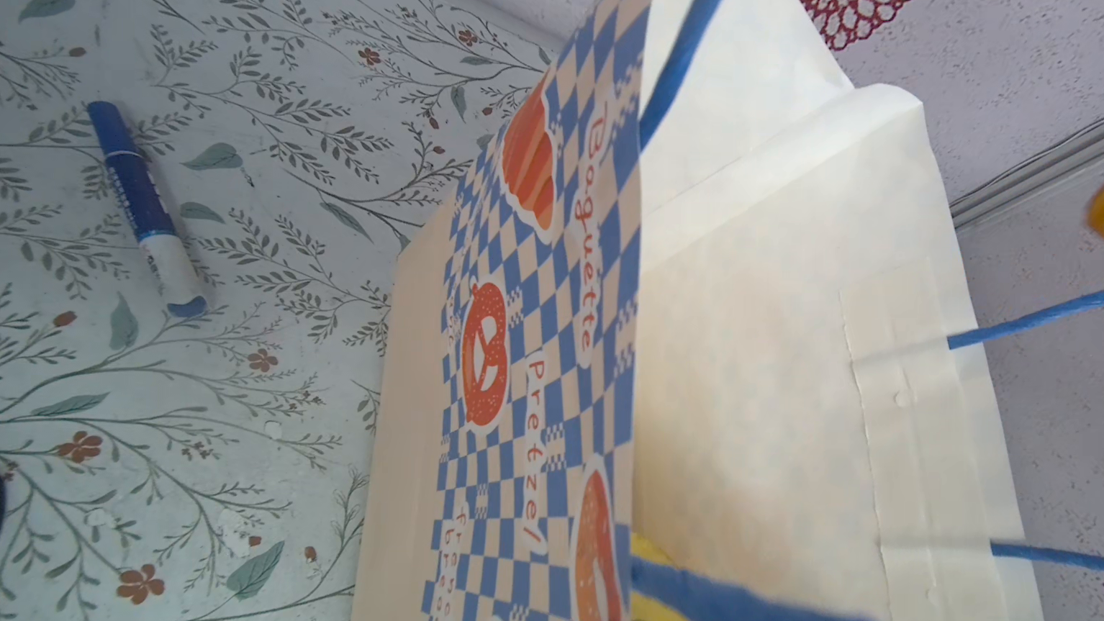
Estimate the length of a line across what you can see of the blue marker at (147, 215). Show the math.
Physical size ≈ 13.7 cm
Edge pixels: (95, 101), (193, 316)
Size in the image = sqrt((193 - 95)^2 + (316 - 101)^2) = 236 px
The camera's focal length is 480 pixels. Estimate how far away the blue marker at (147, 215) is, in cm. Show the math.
Depth = focal length * physical size / size in the image = 480 * 13.7 / 236 = 27.9 cm
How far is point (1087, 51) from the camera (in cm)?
54.0
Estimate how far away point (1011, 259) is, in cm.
73.2
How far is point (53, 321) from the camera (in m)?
0.265
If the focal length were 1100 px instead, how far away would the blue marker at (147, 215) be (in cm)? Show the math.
Depth = focal length * physical size / size in the image = 1100 * 13.7 / 236 = 63.9 cm
